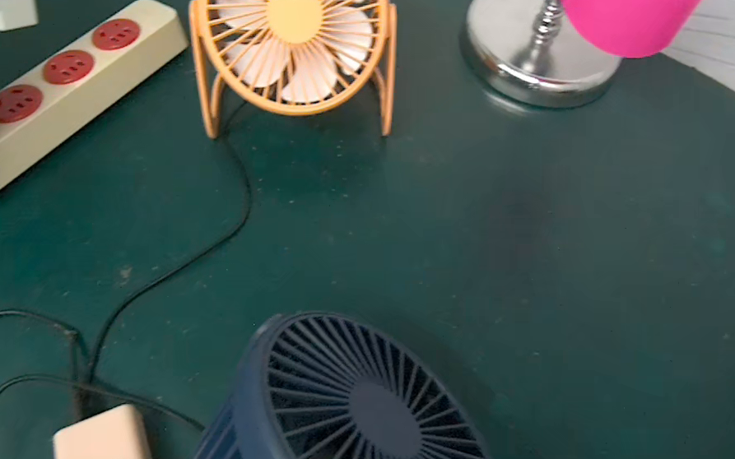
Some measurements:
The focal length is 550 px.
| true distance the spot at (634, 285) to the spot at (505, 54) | 21.9 cm |
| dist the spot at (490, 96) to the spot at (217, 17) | 24.7 cm |
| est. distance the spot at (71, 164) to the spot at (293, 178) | 16.7 cm |
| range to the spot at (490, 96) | 50.4 cm |
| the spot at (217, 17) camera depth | 39.1 cm |
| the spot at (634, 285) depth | 41.0 cm |
